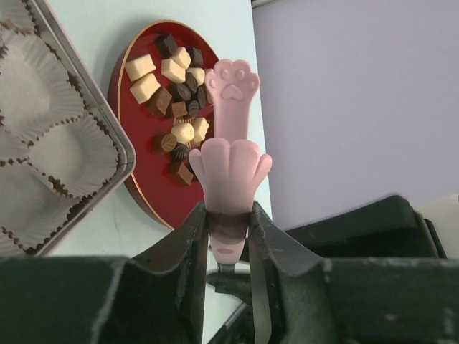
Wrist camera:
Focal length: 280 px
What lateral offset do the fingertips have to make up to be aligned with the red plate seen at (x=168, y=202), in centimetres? Probably 8.2 cm to the left.
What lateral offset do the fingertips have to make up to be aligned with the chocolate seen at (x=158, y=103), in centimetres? Probably 8.7 cm to the left.
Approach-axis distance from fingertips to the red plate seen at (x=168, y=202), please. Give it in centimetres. The red plate seen at (x=168, y=202) is 12.5 cm ahead.
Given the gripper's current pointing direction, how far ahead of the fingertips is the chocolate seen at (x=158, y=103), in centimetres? The chocolate seen at (x=158, y=103): 20.4 cm.
